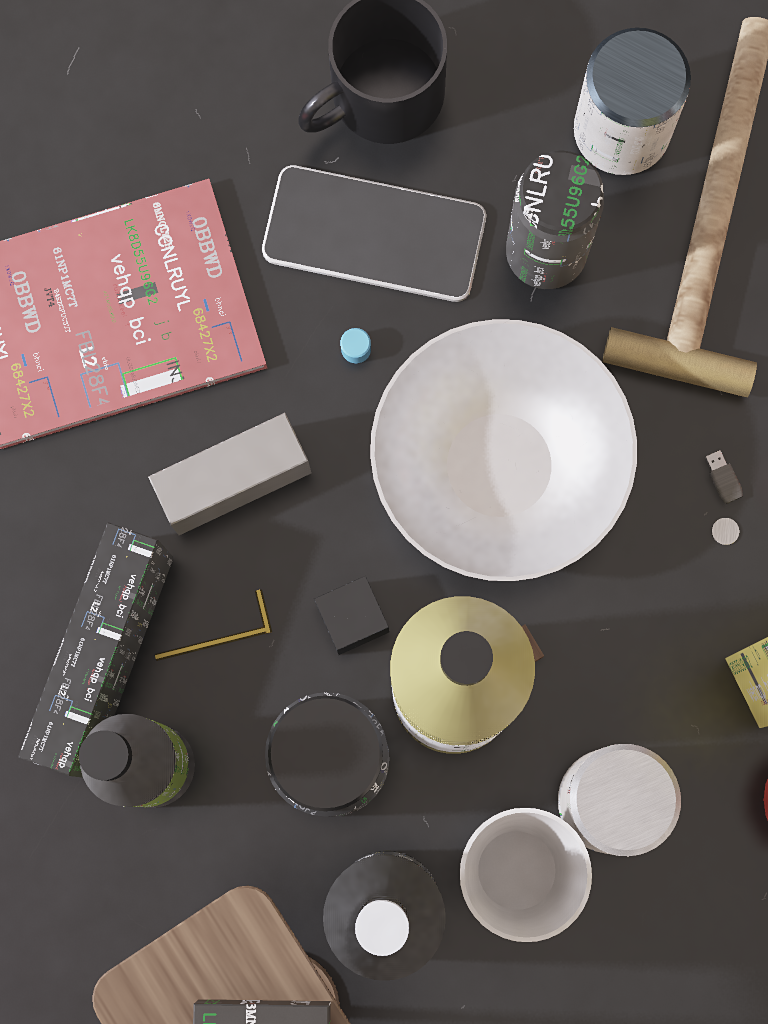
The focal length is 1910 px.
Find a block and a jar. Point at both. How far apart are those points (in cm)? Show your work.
Block: at (230, 474), depth: about 136.2 cm
Jar: at (327, 755), depth: about 125.4 cm
Gap in the image plane: about 20.1 cm
Depth gap = 136.2 - 125.4 = 10.8 cm
Straight-line distance = sqrt(gap in the image plane^2 + depth gap^2) = sqrt(20.1^2 + 10.8^2) = 22.8 cm
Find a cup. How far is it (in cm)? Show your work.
Pixel: (525, 875)
Edge pixels: (526, 808), (526, 941)
Apparent size = 941 - 808 = 133 px
Actual size: about 8.7 cm
Depth = focal length * actual size / apparent size = 1910 * 8.7 / 133 = 124.9 cm
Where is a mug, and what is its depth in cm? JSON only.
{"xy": [383, 67], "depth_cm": 145.9}
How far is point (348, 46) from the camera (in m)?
1.443
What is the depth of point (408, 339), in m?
1.429
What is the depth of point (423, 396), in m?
1.394
